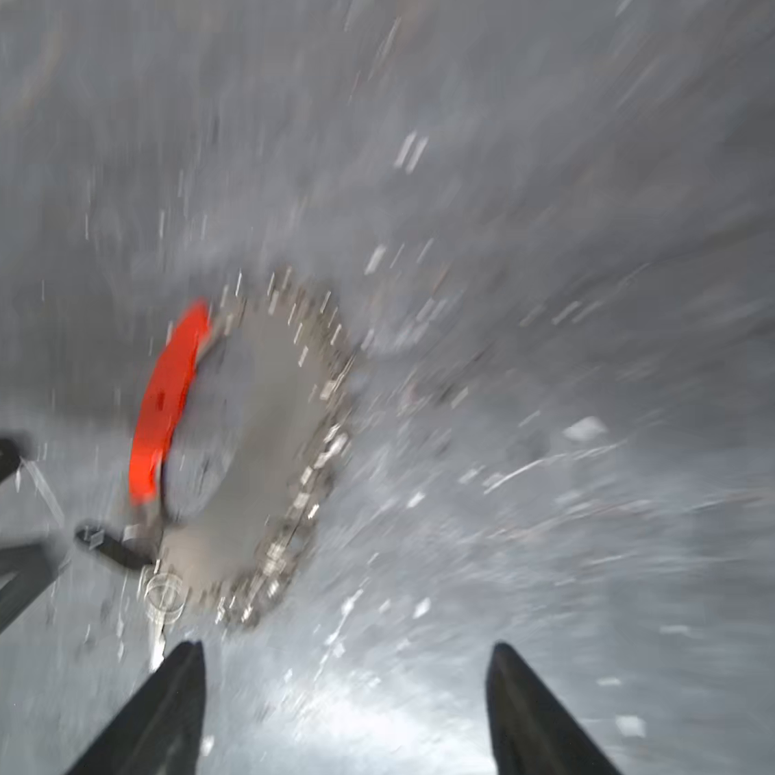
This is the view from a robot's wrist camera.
1. Sideways move to line up with the red curved grip, please.
A) 10.6 cm right
B) 10.6 cm left
B
2. Looking at this photo, what's the depth of the red curved grip?
A) 53.3 cm
B) 27.4 cm
B
